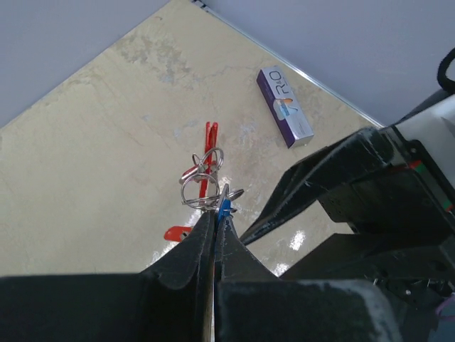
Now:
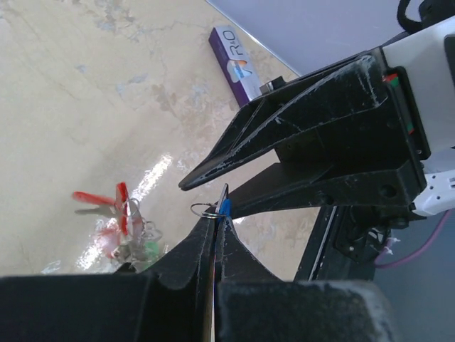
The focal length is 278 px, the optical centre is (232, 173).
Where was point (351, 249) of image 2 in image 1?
[408, 292]
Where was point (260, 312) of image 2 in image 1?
on the gripper
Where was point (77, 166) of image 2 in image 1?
[139, 203]
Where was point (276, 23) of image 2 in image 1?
[324, 56]
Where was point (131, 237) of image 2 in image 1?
hidden
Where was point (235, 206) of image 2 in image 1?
moved
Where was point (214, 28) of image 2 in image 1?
[261, 70]
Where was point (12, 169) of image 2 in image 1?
[91, 207]
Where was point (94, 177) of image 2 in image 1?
[153, 213]
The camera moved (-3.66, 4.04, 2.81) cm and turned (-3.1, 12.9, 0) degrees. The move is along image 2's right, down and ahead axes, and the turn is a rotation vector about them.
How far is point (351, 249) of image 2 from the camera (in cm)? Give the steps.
In image 1: (408, 292)
Lens distortion: small
Corrected for the turn = (408, 292) rotated by (3.1, -12.9, 0) degrees = (328, 263)
Disparity in x = 328 - 351 = -23 px
Pixels from centre = 328 - 232 = 96 px
Depth = (focal length · move right - pixels from centre · move ahead) / disparity = (278 · (-3.66) - 96 · 2.81) / (-23) = (-1017.48 - 269.76) / (-23) = -1287.24 / (-23) = 56.0 cm
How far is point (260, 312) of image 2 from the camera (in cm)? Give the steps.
In image 1: it moves with the camera, so can't triangulate
Depth ≈ 3.1 cm
